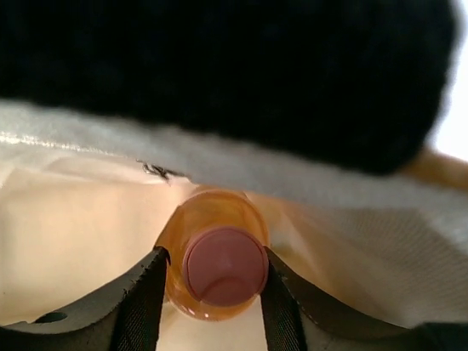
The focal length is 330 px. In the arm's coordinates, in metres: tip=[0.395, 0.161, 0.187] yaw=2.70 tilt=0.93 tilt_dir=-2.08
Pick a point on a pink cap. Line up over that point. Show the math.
Pink cap: pixel (218, 265)
Going straight down, the gripper lands at: (211, 252)
Gap right in the picture: about -0.001 m
Gap up in the picture: about -0.003 m
Picture right, in the arm's axes = (cos(yaw), sin(yaw)) = (cos(2.70), sin(2.70)) = (-0.904, 0.427)
Picture up, in the arm's axes = (-sin(yaw), cos(yaw)) = (-0.427, -0.904)
Move = gap right * picture right + gap up * picture up = -0.001 * (-0.904, 0.427) + (-0.003) * (-0.427, -0.904) = (0.002, 0.002) m
Target = tip + move = (0.395, 0.161) + (0.002, 0.002) = (0.397, 0.163) m
Length of the move = sqrt(0.002^2 + 0.002^2) = 0.003 m
Lined up before moving (within 0.02 m)? 0.003 < 0.02, so yes
